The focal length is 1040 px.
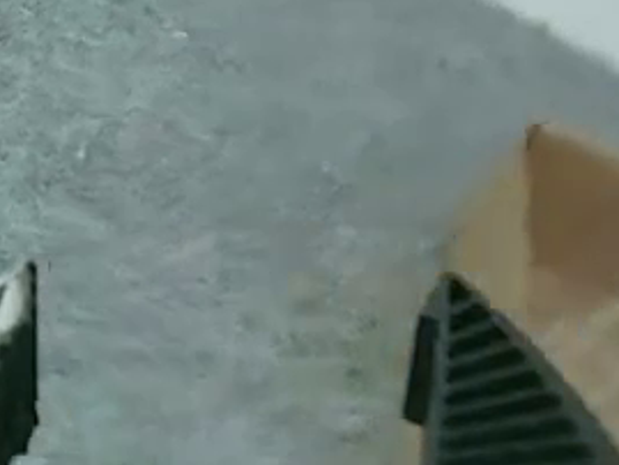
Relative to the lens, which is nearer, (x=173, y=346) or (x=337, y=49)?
(x=173, y=346)

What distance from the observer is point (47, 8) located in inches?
15.16

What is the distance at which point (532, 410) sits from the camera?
0.107m

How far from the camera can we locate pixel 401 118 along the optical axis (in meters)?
0.446

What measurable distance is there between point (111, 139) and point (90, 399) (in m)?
0.105

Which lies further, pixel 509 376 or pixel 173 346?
pixel 173 346

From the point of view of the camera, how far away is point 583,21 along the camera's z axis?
575 mm

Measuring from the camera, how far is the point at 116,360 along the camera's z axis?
297 mm

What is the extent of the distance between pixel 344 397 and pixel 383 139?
0.133 metres

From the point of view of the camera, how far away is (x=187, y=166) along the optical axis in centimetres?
36.3

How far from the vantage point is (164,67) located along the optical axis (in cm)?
39.3

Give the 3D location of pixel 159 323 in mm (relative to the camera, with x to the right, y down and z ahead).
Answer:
(-45, 27, 313)

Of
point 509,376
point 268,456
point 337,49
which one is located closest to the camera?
point 509,376

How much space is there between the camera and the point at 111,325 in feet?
0.998

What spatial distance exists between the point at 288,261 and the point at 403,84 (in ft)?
0.453

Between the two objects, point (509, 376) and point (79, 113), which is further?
point (79, 113)

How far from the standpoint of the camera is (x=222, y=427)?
299 millimetres

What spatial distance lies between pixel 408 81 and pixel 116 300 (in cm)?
20.6

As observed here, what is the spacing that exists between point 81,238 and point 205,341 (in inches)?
1.97

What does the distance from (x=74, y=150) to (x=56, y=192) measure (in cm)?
2.2

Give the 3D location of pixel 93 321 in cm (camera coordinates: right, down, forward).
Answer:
(-6.3, 2.6, 30.2)

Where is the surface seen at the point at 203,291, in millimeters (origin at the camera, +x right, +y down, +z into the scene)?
(-33, 19, 330)

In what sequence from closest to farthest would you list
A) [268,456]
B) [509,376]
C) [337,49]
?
1. [509,376]
2. [268,456]
3. [337,49]
